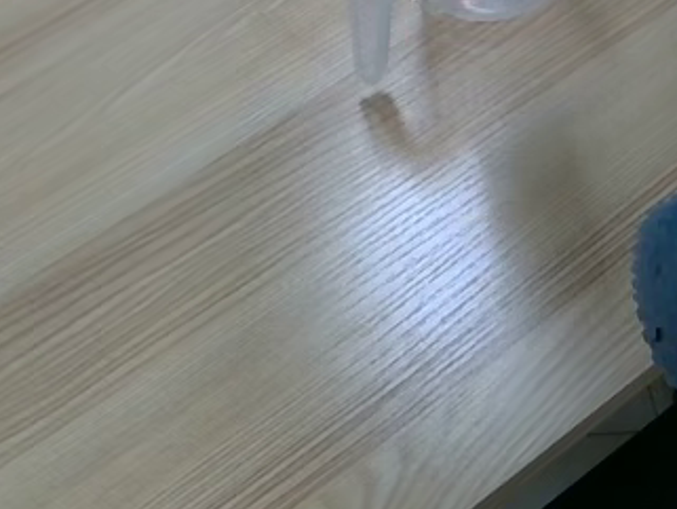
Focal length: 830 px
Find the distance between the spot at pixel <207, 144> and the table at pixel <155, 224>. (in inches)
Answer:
~2.1 inches.
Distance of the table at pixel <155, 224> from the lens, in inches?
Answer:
~15.0 inches.
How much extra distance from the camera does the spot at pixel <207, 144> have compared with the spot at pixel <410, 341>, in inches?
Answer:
~3.1 inches.
